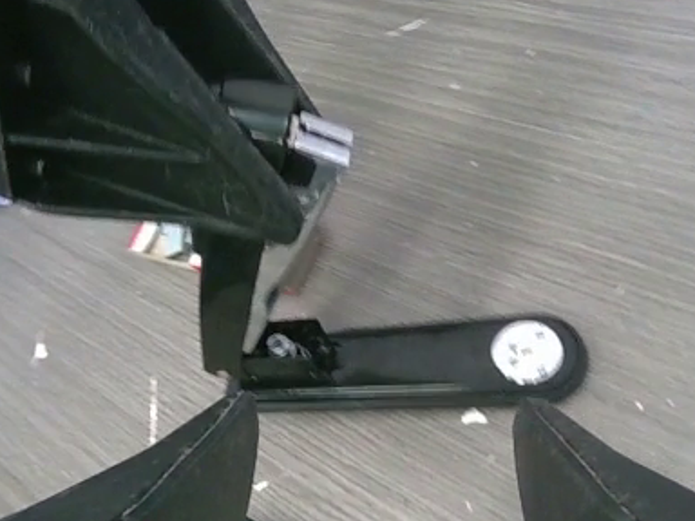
[INFO] distance camera to the surface at (502, 22) (centimetres): 39.8
[INFO] foreground pick, the surface at (388, 198) vs the surface at (505, 505): surface at (505, 505)
[INFO] distance from camera to the surface at (163, 104) (centimetres): 17.7
